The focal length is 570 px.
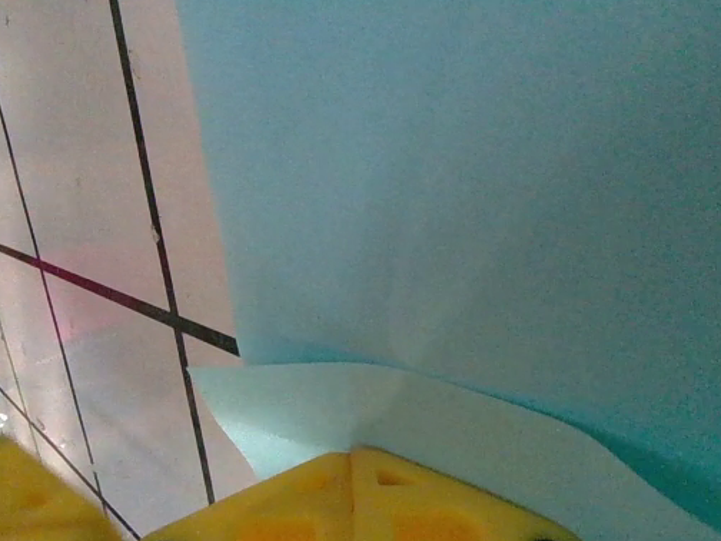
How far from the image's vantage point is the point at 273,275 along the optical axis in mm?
96

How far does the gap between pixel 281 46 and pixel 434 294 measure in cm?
4.1

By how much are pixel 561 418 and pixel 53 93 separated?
0.476 ft

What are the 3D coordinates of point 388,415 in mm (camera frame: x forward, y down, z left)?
(85, 22, -4)

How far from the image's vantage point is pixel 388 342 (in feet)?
0.265

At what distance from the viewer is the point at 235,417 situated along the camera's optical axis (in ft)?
0.360

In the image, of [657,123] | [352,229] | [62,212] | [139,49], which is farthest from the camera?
[62,212]

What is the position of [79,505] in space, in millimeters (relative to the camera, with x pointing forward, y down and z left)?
(79, 34, 41)

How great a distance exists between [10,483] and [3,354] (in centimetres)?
25.0

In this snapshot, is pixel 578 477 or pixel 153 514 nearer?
pixel 578 477

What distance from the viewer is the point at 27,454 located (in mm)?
92

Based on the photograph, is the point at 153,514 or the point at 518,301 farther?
the point at 153,514

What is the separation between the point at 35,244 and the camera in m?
0.195

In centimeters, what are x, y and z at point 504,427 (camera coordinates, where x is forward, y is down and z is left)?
(7.1, 1.9, -1.8)

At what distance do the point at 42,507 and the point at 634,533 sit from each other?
0.256 feet

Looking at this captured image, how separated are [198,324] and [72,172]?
0.212 ft

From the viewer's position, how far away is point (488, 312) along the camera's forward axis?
0.222ft

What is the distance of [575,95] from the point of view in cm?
5.4

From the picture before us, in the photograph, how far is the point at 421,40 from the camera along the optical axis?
0.064 metres

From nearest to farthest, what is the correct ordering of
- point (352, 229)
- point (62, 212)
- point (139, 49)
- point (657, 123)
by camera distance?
point (657, 123) → point (352, 229) → point (139, 49) → point (62, 212)

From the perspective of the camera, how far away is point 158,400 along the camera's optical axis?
0.495 ft

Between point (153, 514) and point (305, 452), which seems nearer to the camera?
point (305, 452)
